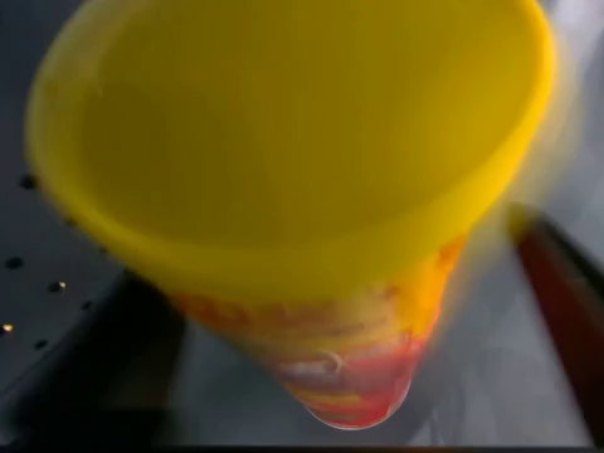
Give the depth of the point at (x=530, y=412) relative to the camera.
0.204m
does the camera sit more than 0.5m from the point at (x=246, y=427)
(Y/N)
N
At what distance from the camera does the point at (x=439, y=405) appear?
0.213m
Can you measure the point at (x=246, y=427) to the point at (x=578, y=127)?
0.319m
